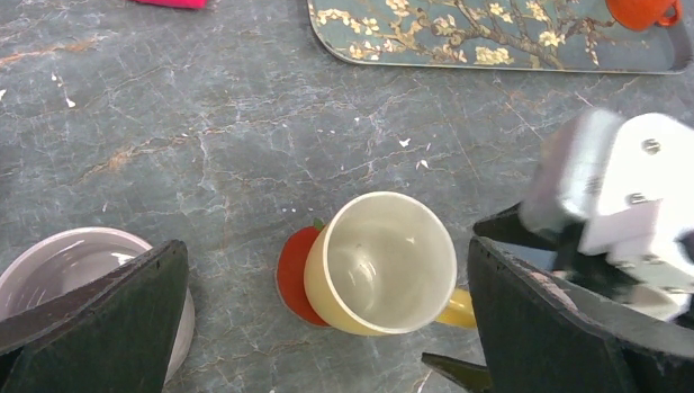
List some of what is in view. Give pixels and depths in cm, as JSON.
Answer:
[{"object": "red coaster", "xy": [295, 273], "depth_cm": 36.2}, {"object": "bench", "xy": [185, 121], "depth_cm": 37.5}]

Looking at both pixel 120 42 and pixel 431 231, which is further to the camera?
pixel 120 42

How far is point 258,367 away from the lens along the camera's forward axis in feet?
1.105

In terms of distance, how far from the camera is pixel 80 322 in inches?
3.34

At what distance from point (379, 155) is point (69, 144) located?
240 mm

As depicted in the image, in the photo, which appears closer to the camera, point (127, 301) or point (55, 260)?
point (127, 301)

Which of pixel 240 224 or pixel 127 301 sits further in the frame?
pixel 240 224

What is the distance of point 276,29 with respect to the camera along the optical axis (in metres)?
0.423

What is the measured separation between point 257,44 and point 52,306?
1.166 ft

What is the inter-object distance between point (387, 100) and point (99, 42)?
0.241 metres

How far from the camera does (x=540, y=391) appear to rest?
10.0cm

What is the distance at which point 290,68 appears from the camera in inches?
16.38

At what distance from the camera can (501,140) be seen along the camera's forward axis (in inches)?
18.02

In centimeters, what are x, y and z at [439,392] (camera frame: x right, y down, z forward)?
(6.9, 14.7, 36.9)

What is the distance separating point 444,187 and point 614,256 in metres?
0.285

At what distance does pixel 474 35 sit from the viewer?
1.575 feet

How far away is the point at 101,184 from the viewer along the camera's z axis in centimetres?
34.3

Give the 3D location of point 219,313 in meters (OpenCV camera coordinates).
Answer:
(-0.090, 0.082, 0.340)
